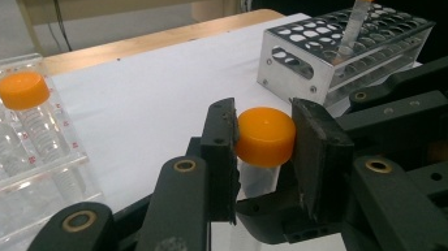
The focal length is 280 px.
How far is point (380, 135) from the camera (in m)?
0.117
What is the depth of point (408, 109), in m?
0.113
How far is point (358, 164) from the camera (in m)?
0.069
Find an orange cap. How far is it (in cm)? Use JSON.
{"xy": [266, 125], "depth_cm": 9.7}
